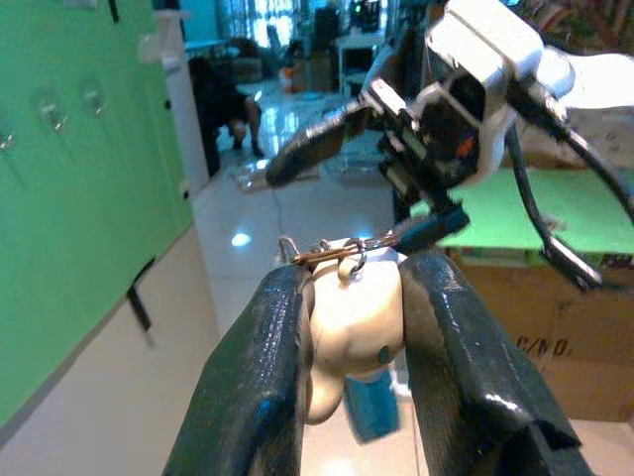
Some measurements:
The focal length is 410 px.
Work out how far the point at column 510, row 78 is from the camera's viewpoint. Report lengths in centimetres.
The camera is 17.6 centimetres from the point at column 510, row 78.

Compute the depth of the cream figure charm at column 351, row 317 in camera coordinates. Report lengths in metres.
Depth: 0.088 metres.

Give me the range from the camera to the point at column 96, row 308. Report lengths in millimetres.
About 598 millimetres.

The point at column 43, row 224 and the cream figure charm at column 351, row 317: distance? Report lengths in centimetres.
My estimate is 53.0 centimetres.

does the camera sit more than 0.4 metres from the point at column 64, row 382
Yes.

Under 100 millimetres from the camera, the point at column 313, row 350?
Yes.

